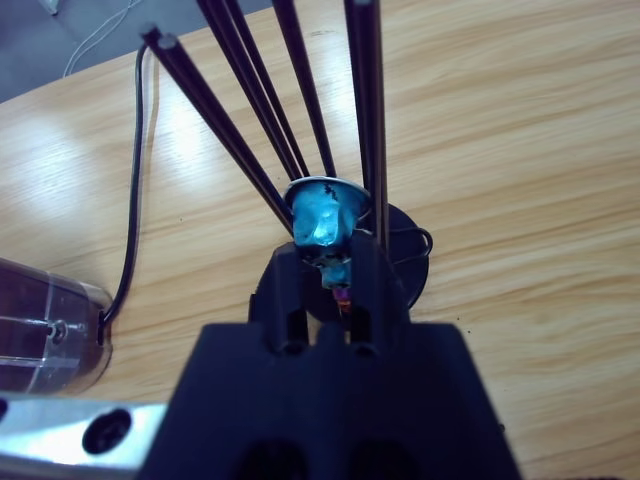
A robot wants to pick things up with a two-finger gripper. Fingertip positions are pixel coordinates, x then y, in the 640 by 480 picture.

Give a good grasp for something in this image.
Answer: [[197, 180], [273, 111]]

